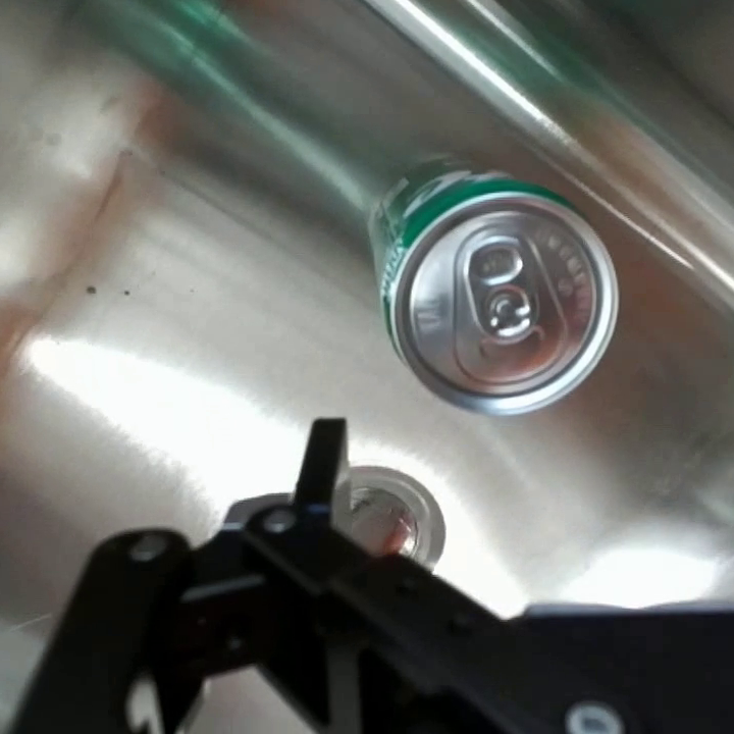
The photo places the can at pixel (499, 283) at a depth of 16.6 centimetres.
Edge to edge, the can at pixel (499, 283) spans 5.2 centimetres.
